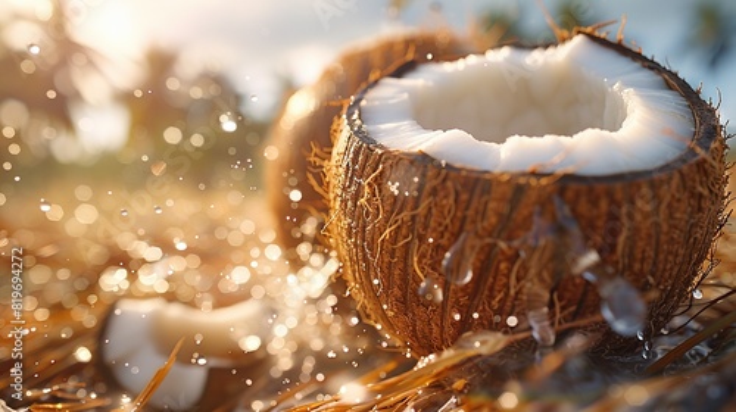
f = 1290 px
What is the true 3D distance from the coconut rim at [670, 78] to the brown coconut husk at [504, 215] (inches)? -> Best guess: 3.5 inches.
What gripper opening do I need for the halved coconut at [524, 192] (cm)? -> Best guess: 11.3 centimetres.
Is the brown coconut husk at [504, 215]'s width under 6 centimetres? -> nope
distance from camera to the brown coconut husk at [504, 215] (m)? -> I'd say 0.354 metres.
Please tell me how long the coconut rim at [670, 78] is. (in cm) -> Best guess, 11.2 centimetres.
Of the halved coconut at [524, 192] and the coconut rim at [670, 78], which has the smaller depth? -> The halved coconut is closer.
